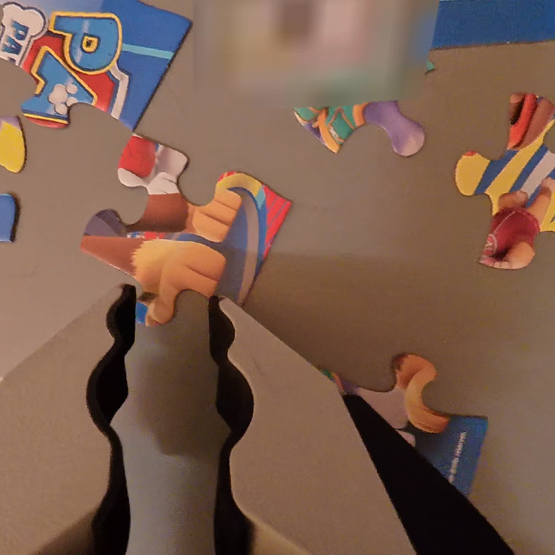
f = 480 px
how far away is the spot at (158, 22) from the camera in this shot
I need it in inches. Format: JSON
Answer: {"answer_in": 6.8}
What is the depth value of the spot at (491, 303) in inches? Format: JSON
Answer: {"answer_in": 7.0}
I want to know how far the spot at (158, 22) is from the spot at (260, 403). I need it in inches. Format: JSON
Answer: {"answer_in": 5.6}
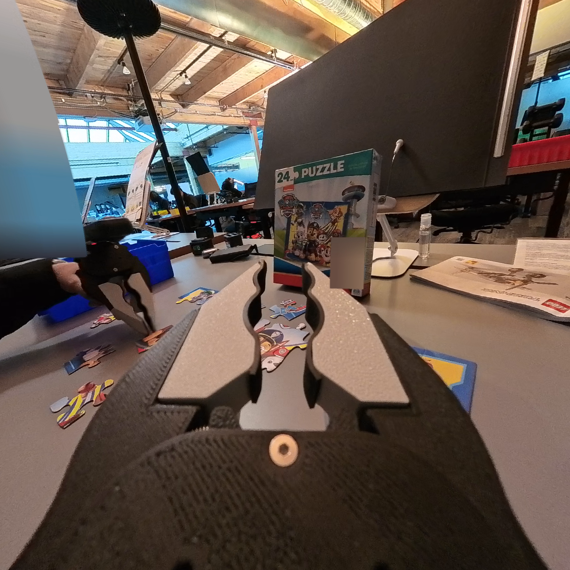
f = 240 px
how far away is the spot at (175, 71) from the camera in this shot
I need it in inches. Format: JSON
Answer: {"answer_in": 193.4}
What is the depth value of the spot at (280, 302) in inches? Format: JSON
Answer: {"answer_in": 16.5}
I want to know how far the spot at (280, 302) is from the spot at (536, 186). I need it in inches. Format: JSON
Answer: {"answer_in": 66.0}
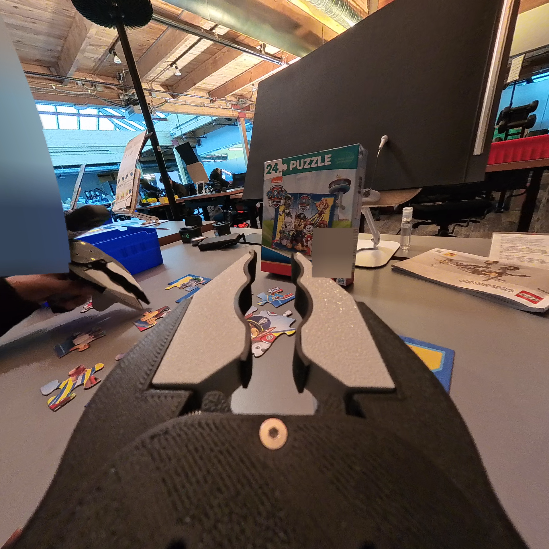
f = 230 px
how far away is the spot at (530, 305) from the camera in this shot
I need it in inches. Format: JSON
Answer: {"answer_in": 10.6}
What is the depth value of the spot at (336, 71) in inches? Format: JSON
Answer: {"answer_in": 16.6}
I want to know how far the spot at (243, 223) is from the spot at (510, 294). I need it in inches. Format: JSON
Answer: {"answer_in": 119.6}
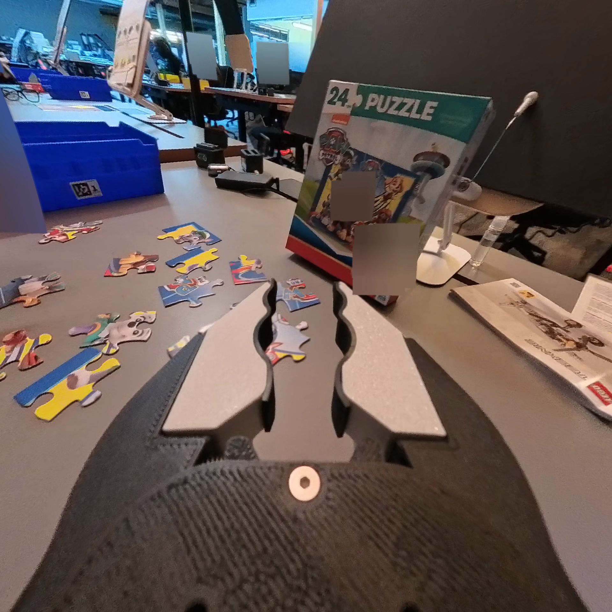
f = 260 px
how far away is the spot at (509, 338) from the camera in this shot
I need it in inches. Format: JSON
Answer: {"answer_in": 11.7}
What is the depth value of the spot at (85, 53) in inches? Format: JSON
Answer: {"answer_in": 164.1}
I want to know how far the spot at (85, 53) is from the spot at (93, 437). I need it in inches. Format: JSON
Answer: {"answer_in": 264.7}
